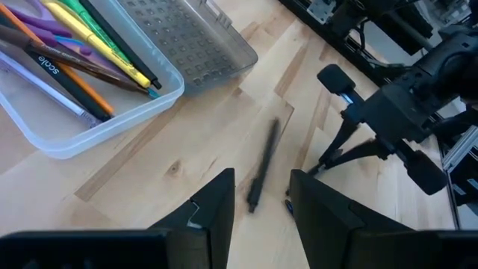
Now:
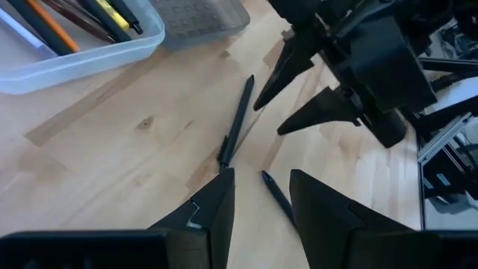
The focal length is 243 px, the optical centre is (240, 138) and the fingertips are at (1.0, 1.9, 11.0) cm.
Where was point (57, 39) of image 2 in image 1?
[94, 104]
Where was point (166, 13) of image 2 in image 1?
[182, 63]
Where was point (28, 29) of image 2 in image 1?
[70, 99]
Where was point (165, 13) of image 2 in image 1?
[181, 63]
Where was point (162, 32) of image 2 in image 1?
[182, 85]
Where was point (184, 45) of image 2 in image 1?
[201, 91]
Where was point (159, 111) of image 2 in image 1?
[185, 155]
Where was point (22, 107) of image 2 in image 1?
[70, 168]
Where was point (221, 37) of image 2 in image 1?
[233, 77]
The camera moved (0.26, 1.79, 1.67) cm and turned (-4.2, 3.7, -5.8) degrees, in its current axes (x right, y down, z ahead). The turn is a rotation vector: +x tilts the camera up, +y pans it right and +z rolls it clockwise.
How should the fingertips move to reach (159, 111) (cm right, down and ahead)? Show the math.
In image 1: (185, 155)
Lens distortion: small
Corrected for the turn = (185, 155) rotated by (4.2, -3.7, 5.8) degrees = (168, 131)
Parallax in y = 131 - 111 = 20 px
Pixels from centre = 131 - 138 = -7 px
Depth = (focal length · move down - pixels from centre · move ahead) / parallax = (243 · 1.79 - (-7) · 1.67) / 20 = (434.97 - (-11.69)) / 20 = 446.66 / 20 = 22.3 cm
Right of the camera = (x - centre x) · depth / focal length = (159 - 240) · 22.3 / 243 = -7.4 cm
Down from the camera = (y - centre y) · depth / focal length = (111 - 138) · 22.3 / 243 = -2.5 cm
Offset = (right, down, depth) - fingertips = (-7.4, -2.5, 22.3) - (1.0, 1.9, 11.0) = (-8.4, -4.4, 11.3) cm
Between the fingers? no
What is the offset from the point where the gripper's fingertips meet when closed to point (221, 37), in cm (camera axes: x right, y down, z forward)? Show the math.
In image 1: (233, 77)
Lens distortion: small
Corrected for the turn = (233, 77) rotated by (4.2, -3.7, 5.8) degrees = (224, 56)
Parallax in y = 56 - 37 = 19 px
Pixels from centre = 56 - 138 = -82 px
Depth = (focal length · move down - pixels from centre · move ahead) / parallax = (243 · 1.79 - (-82) · 1.67) / 19 = (434.97 - (-136.94)) / 19 = 571.91 / 19 = 30.1 cm
Right of the camera = (x - centre x) · depth / focal length = (221 - 240) · 30.1 / 243 = -2.4 cm
Down from the camera = (y - centre y) · depth / focal length = (37 - 138) · 30.1 / 243 = -12.5 cm
Offset = (right, down, depth) - fingertips = (-2.4, -12.5, 30.1) - (1.0, 1.9, 11.0) = (-3.4, -14.4, 19.1) cm
Between the fingers? no
